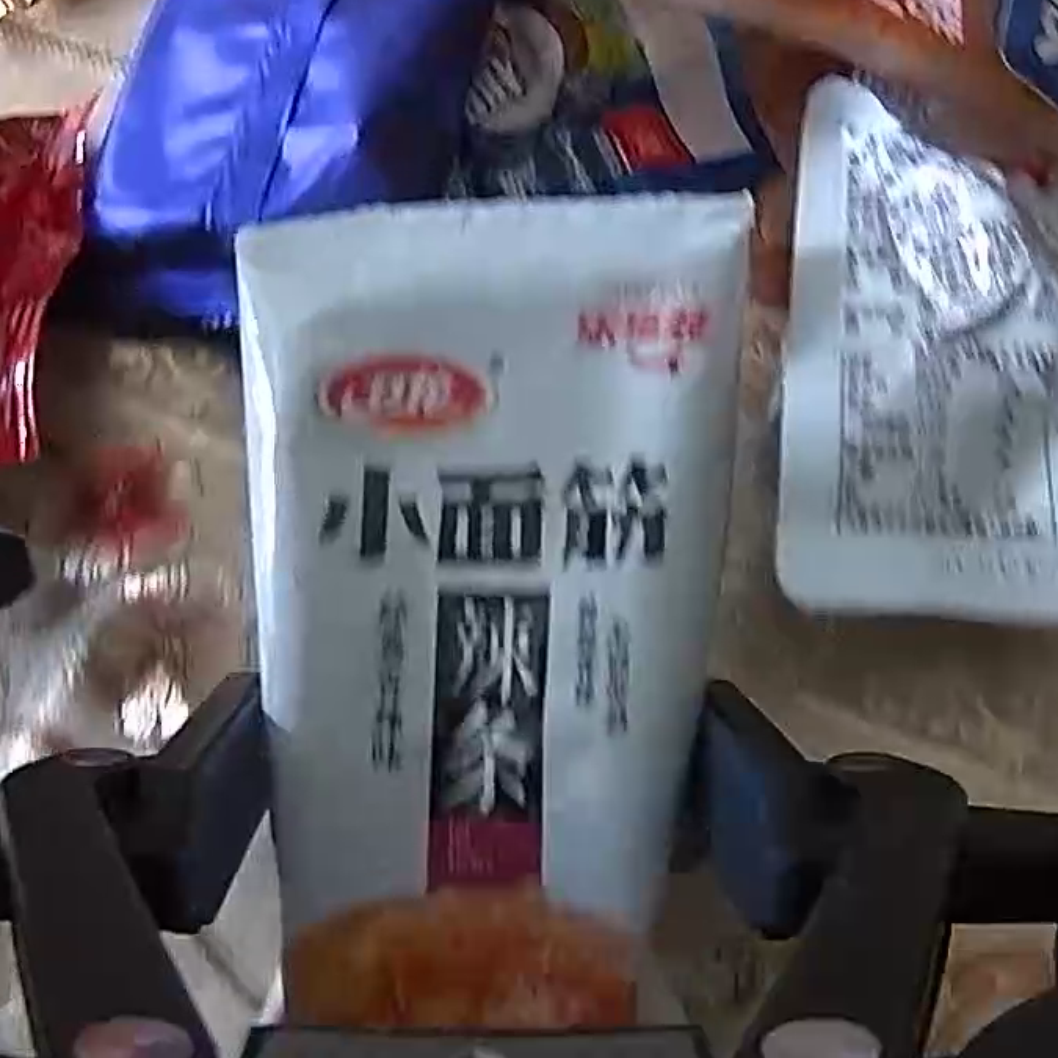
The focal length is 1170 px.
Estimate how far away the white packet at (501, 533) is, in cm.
13.2
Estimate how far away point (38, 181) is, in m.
0.193
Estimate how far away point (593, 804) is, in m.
0.122
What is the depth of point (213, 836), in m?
0.102
